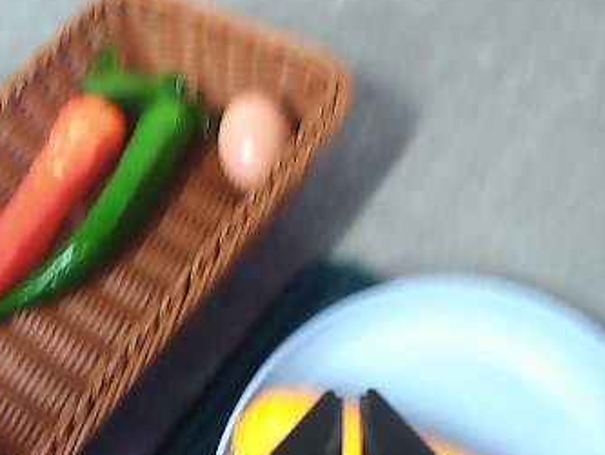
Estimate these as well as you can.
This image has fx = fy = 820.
[INFO] the point at <337, 255> depth (from camera): 45.2 centimeters
[INFO] the point at <160, 230> depth from viewpoint: 46.9 centimeters
[INFO] the point at <91, 292> depth value: 45.3 centimeters
[INFO] range to the point at <111, 64>: 50.8 centimeters
[INFO] distance camera to the point at <19, 394>: 42.6 centimeters
[INFO] more distant of the point at <524, 253> / the point at <598, 390>: The point at <524, 253>
